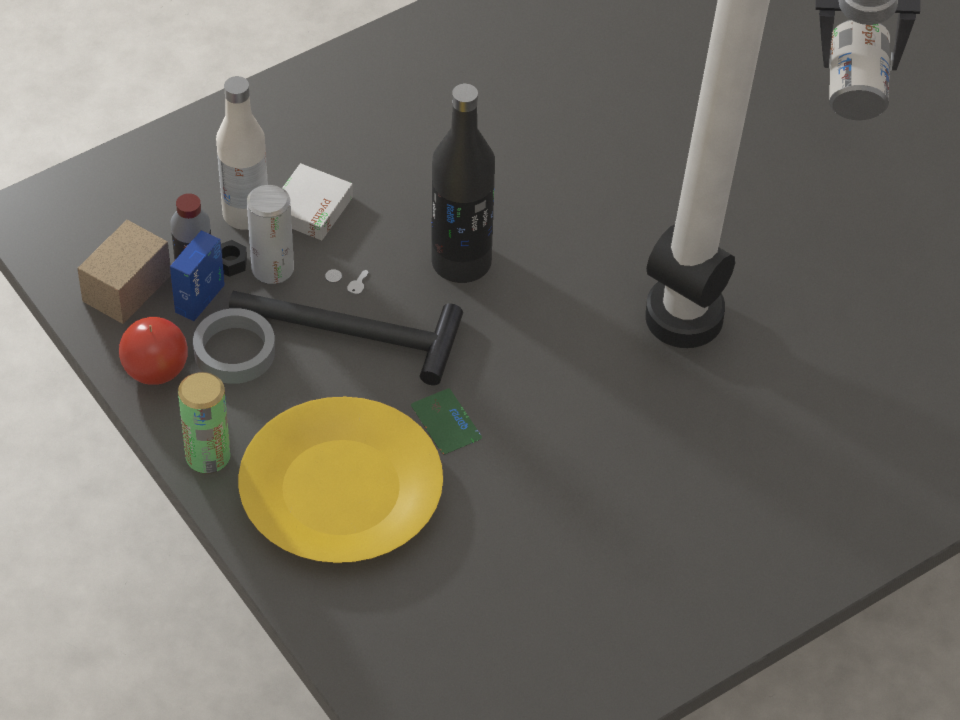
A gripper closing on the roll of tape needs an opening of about 0.10 m.
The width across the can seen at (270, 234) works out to 0.05 m.
